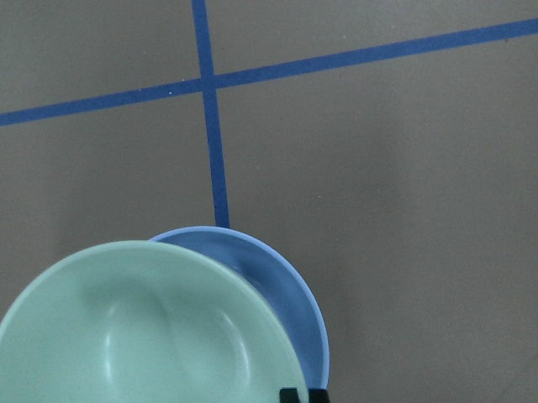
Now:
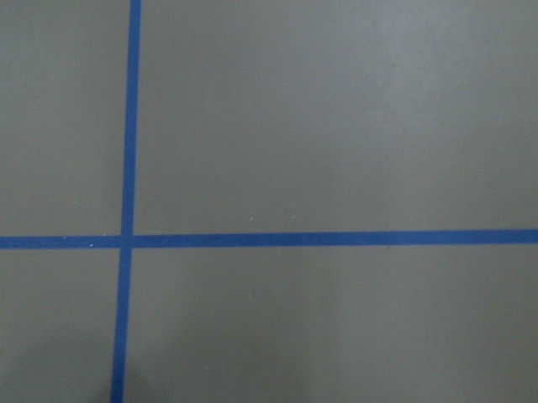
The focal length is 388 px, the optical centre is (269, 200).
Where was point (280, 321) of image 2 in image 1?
[391, 139]
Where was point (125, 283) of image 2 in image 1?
[213, 127]
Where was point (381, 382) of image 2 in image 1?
[514, 186]
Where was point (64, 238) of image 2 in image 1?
[139, 91]
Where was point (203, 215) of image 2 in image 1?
[289, 41]
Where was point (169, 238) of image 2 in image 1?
[254, 71]
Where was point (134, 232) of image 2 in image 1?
[215, 72]
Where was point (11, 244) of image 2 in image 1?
[83, 108]
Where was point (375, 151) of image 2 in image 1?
out of view
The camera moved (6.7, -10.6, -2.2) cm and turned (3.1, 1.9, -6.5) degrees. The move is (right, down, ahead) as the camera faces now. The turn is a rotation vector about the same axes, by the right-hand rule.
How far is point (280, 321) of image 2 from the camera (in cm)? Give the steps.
In image 1: (391, 139)
Lens distortion: small
With the camera's turn undone = (391, 139) rotated by (-3.1, -1.9, 6.5) degrees = (381, 174)
Parallax in y = 174 - 321 = -147 px
Pixels from centre = 174 - 200 = -26 px
Depth = (focal length · move down - pixels from centre · move ahead) / parallax = (388 · (-10.6) - (-26) · (-2.2)) / (-147) = (-4112.8 - 57.2) / (-147) = -4170 / (-147) = 28.4 cm
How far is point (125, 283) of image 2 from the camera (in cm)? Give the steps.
In image 1: (213, 127)
Lens distortion: small
With the camera's turn undone = (213, 127) rotated by (-3.1, -1.9, 6.5) degrees = (208, 142)
Parallax in y = 142 - 283 = -141 px
Pixels from centre = 142 - 200 = -58 px
Depth = (focal length · move down - pixels from centre · move ahead) / parallax = (388 · (-10.6) - (-58) · (-2.2)) / (-141) = (-4112.8 - 127.6) / (-141) = -4240.4 / (-141) = 30.1 cm
